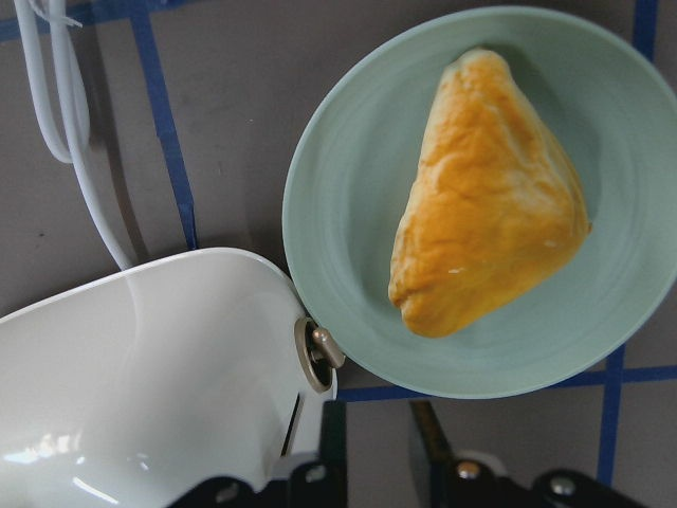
Estimate how far from the lens the point at 46,446 is.
A. 2.8 inches
B. 5.9 inches

B. 5.9 inches

the camera and the point at 161,229 more than 5 inches apart?
A. No
B. Yes

B. Yes

From the camera, how far is the point at 600,367?
A. 103.8 inches
B. 50.0 inches
C. 24.1 inches
D. 11.6 inches

D. 11.6 inches

Depth of the point at 312,419 from the viewer?
A. 19.4 inches
B. 8.9 inches
C. 42.2 inches

B. 8.9 inches

How much distance lies between the point at 263,231 and the point at 161,229, point to point?
A. 2.4 inches
B. 4.0 inches
C. 6.8 inches

A. 2.4 inches

Say the depth of the point at 263,231.
A. 44.5 inches
B. 22.1 inches
C. 11.0 inches

C. 11.0 inches

If I drew a straight line from the point at 600,367 to the point at 327,326, how long would it be?
A. 3.3 inches
B. 6.6 inches

B. 6.6 inches

